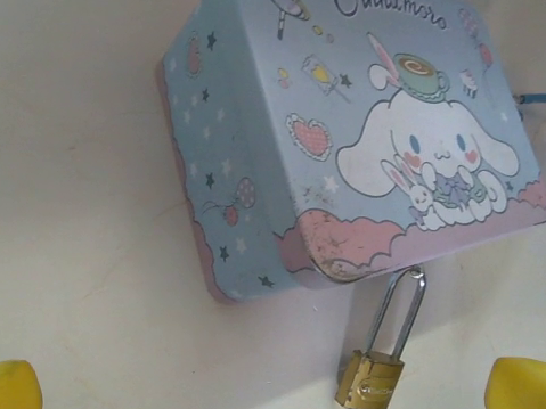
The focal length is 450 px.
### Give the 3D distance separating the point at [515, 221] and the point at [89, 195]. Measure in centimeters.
19.1

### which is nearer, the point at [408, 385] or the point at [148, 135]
point at [148, 135]

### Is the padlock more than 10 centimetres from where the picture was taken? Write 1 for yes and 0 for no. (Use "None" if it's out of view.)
1

